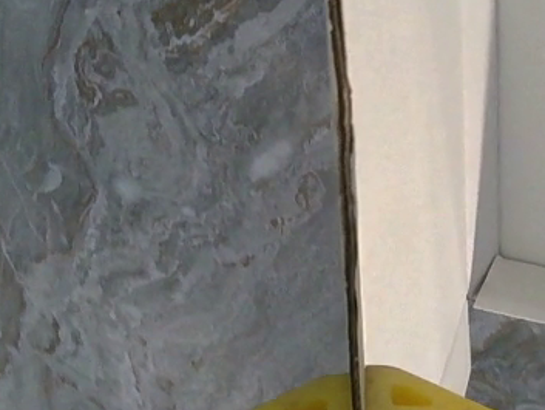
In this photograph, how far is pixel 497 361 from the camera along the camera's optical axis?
27.1 centimetres

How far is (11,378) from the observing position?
21.72 inches

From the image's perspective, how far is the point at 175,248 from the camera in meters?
0.370

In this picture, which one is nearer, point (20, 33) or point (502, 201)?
point (502, 201)

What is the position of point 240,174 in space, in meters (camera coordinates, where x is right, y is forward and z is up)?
(-0.016, 0.320, 0.016)

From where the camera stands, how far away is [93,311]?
44.4 centimetres

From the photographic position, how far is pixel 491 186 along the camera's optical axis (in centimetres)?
22.9

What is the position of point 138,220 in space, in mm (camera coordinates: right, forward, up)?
(-80, 381, -9)

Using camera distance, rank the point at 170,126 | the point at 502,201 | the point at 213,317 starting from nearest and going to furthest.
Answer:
the point at 502,201 < the point at 170,126 < the point at 213,317

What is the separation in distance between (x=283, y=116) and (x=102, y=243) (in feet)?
0.584

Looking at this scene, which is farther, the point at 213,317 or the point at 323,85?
the point at 213,317

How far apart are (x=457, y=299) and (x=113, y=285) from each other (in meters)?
0.270

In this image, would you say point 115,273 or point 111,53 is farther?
point 115,273

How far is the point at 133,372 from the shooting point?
1.455 feet

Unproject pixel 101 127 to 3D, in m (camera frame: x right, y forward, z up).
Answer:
(-0.100, 0.370, 0.046)

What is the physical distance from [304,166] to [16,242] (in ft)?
0.886

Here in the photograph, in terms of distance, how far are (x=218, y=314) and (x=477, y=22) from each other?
236mm

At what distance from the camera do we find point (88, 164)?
0.389 meters

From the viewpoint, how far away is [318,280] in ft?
1.033

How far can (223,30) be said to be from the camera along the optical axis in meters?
0.293

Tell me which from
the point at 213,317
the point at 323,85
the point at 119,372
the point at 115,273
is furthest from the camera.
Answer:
the point at 119,372

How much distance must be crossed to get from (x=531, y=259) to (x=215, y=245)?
0.178 m

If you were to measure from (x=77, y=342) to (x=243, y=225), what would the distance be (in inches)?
8.18
